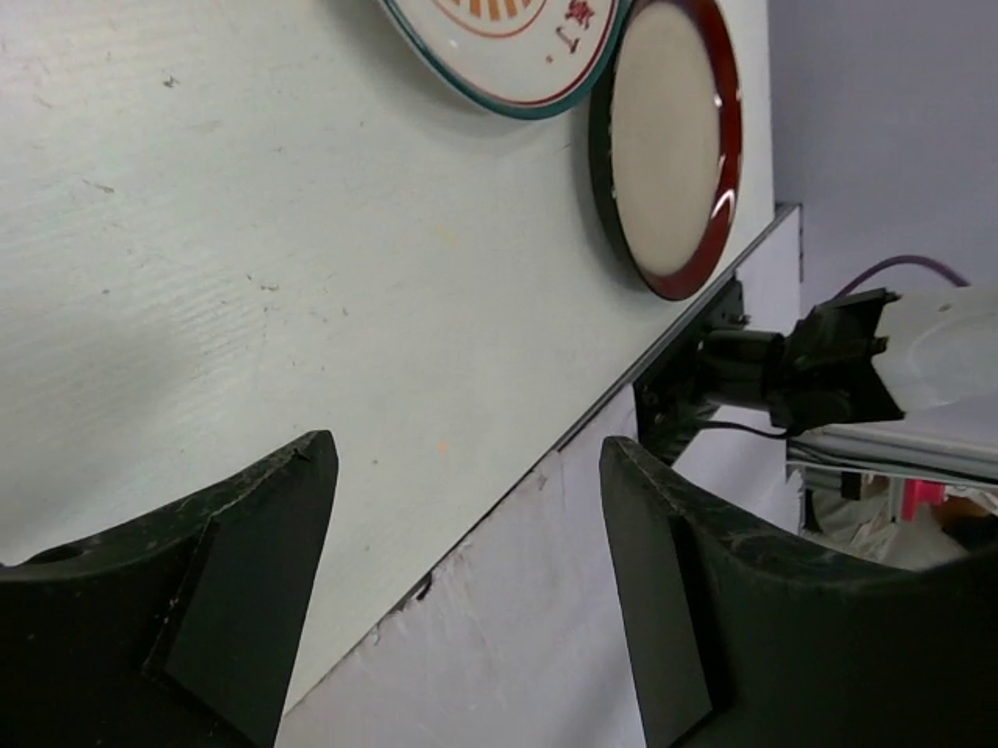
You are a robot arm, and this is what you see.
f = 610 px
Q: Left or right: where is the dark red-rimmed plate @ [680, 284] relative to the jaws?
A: right
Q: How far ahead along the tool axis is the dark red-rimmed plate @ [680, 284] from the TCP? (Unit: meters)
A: 0.243
